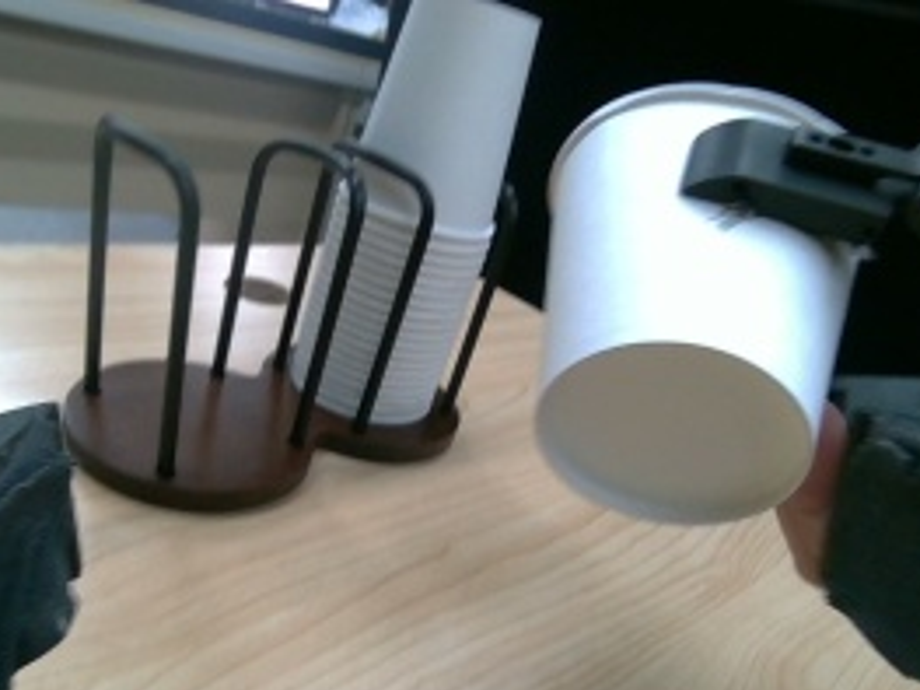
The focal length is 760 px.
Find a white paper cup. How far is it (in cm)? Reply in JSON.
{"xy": [697, 295], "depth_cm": 14.4}
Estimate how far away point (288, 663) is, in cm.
24.0
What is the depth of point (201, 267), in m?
0.53
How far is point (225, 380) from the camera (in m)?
0.37
